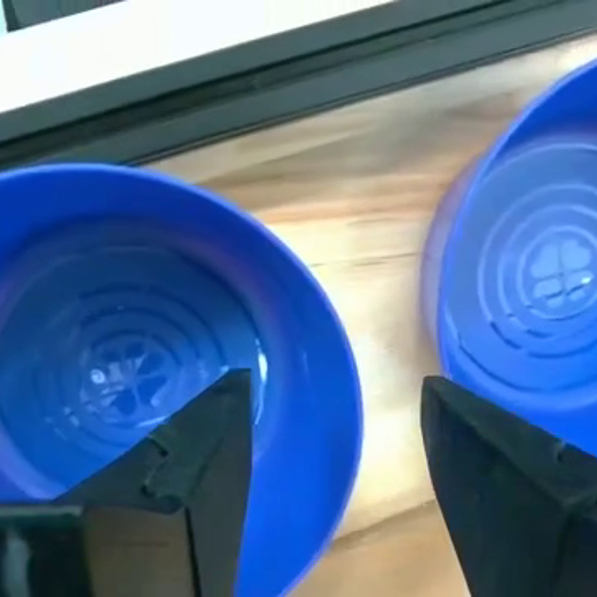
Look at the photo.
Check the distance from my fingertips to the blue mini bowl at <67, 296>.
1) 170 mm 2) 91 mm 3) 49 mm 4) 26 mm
2
